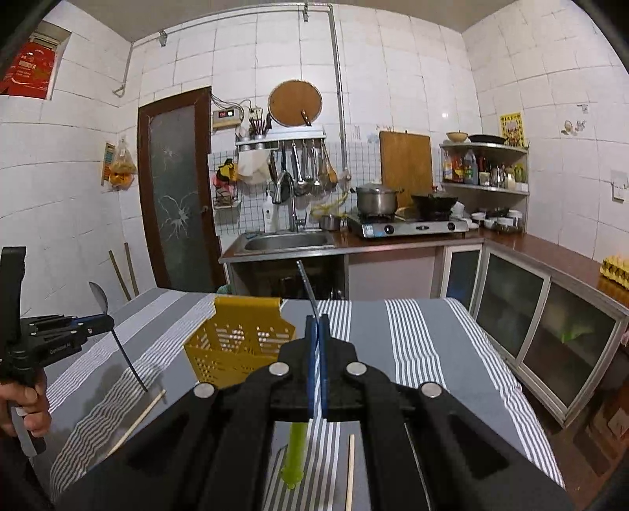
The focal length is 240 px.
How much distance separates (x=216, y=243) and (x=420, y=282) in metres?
1.420

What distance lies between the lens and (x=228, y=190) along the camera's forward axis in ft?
4.730

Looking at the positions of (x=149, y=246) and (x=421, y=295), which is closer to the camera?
(x=421, y=295)

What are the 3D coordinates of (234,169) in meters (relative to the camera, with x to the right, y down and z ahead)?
(-0.516, -0.568, 1.409)

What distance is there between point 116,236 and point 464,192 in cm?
286.6

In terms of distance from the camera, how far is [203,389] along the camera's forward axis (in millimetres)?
66

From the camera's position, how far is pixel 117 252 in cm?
145.9

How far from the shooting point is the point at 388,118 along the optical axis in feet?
4.990

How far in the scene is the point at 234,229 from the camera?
1.657 metres

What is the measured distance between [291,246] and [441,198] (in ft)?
3.053

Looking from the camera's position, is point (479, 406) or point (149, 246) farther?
point (149, 246)

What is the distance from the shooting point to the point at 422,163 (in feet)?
5.292

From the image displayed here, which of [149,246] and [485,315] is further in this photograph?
[149,246]

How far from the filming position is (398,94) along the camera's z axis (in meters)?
1.465

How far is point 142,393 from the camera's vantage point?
31.4 cm

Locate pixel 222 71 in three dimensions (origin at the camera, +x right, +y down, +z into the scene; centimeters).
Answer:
(-68.3, -137.7, 128.6)

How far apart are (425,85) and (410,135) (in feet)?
1.748

